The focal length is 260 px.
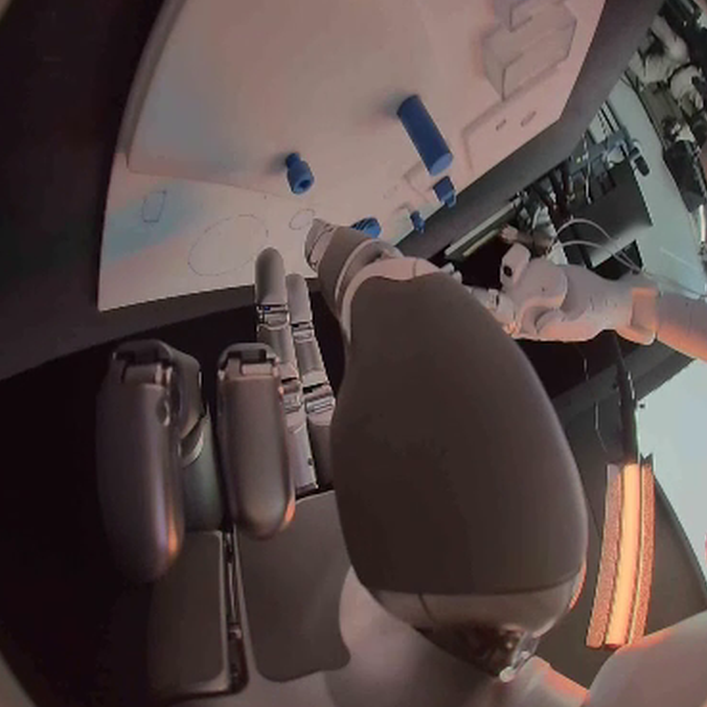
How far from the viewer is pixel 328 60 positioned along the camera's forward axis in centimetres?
8.7

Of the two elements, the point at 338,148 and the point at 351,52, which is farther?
the point at 338,148

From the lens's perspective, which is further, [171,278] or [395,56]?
[171,278]

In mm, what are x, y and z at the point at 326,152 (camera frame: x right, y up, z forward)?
(-18, 103, 146)

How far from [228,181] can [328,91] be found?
0.219 ft

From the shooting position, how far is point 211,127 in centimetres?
8.8

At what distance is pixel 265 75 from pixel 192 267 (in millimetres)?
128

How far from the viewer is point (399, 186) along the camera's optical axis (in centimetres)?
23.5

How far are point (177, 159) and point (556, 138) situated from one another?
1.906ft

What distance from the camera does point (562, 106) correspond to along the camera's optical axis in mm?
211

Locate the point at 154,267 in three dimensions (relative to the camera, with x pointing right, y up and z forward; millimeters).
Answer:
(-132, 44, 139)

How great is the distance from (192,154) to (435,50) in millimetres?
137

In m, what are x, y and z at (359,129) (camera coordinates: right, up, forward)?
(0.003, 0.113, 0.139)

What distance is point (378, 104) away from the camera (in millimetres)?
126

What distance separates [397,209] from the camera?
286mm

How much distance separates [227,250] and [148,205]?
0.263 ft

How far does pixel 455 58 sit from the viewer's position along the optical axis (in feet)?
0.359

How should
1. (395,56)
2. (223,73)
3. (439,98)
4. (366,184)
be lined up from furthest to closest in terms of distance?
(366,184) → (439,98) → (395,56) → (223,73)

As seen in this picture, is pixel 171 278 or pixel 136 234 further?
pixel 171 278

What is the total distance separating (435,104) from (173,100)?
163 mm

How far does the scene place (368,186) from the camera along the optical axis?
209 mm

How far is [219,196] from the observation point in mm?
129

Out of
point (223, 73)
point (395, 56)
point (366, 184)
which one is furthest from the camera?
point (366, 184)
